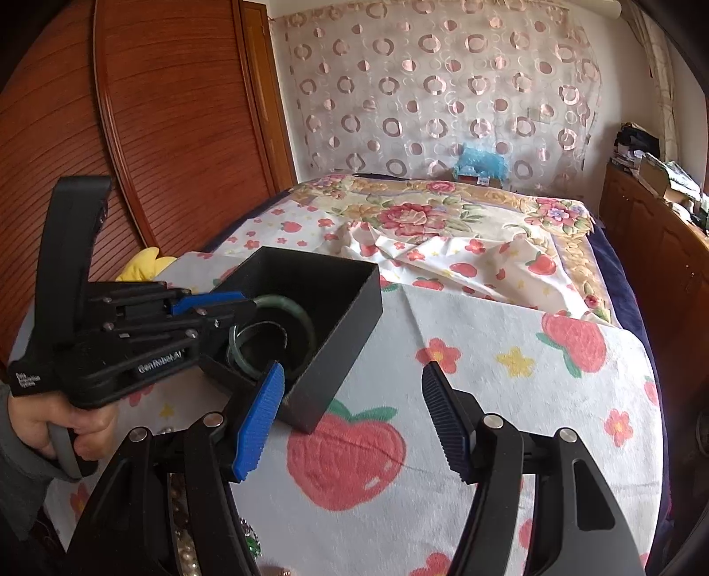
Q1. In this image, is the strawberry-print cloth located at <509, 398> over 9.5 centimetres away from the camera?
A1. yes

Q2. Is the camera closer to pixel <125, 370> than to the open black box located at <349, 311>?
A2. yes

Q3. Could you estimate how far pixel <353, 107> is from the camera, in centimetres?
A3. 164.6 centimetres

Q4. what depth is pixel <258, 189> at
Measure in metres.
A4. 1.182 metres

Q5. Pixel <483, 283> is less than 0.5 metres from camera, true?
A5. no

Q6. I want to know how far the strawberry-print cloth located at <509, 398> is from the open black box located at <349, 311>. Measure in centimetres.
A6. 13.4 centimetres

